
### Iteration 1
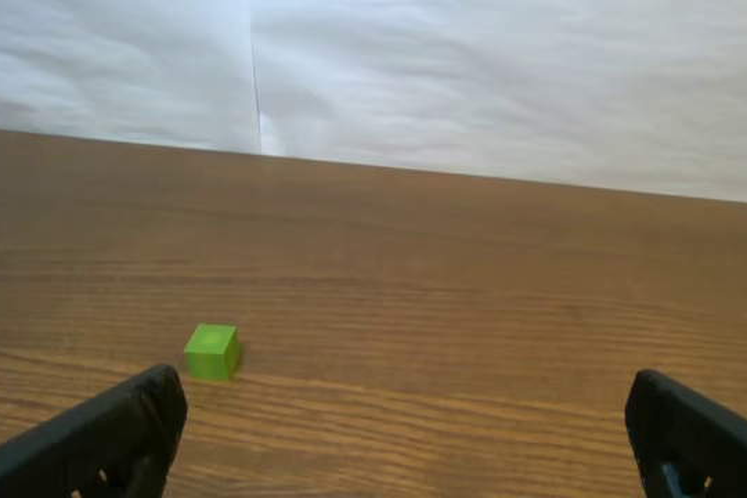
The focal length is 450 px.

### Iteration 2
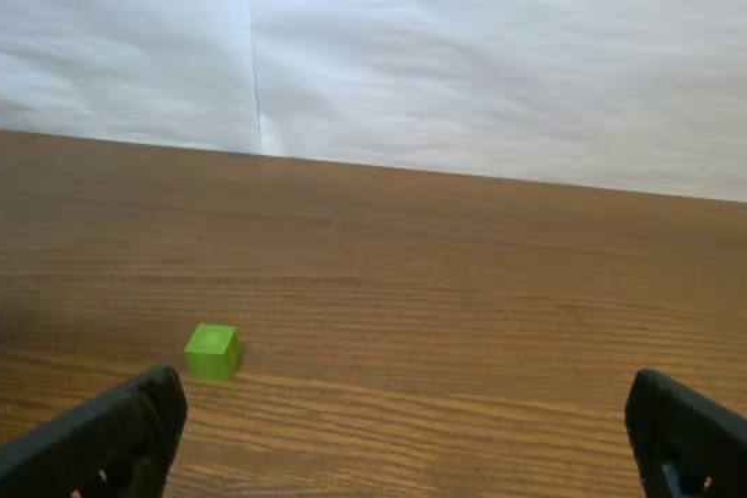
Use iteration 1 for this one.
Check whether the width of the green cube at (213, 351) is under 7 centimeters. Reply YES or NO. YES
